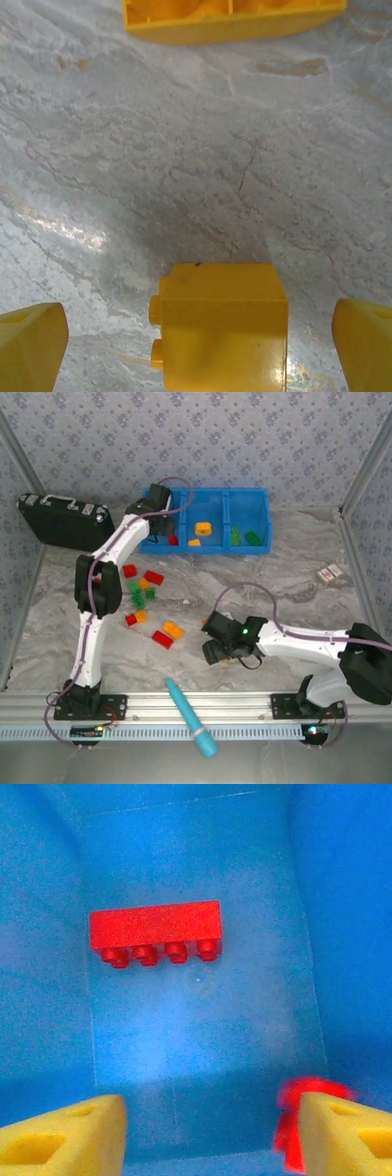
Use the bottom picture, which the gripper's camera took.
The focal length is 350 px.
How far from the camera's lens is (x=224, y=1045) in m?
0.188

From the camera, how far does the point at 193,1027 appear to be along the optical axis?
19.1cm

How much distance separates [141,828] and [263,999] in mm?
125

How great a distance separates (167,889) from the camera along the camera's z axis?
20.5cm

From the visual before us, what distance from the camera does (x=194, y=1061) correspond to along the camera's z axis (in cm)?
18.8

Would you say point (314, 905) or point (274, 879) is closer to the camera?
point (314, 905)

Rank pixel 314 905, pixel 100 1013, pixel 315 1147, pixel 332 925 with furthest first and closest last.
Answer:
pixel 100 1013, pixel 314 905, pixel 332 925, pixel 315 1147

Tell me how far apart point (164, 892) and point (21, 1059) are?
0.119 metres

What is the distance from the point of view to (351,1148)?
6.1cm

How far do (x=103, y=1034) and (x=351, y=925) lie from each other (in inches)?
5.37

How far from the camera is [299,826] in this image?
183 mm

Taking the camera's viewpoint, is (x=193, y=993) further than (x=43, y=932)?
Yes

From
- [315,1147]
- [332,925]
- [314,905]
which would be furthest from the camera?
[314,905]

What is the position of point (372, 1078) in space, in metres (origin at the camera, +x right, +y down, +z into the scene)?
(0.066, 0.037, 0.129)

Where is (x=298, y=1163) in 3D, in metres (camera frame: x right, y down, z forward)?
(0.038, 0.067, 0.127)

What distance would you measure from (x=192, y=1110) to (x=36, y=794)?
0.172 meters

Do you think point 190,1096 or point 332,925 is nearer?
point 332,925

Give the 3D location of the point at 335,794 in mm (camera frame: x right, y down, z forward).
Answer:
(54, -72, 133)

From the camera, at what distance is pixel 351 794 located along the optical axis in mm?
120

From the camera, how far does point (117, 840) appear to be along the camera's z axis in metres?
0.211

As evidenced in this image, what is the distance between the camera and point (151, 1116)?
18.5cm

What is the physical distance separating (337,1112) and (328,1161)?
12 mm

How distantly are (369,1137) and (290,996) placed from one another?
12.4 cm
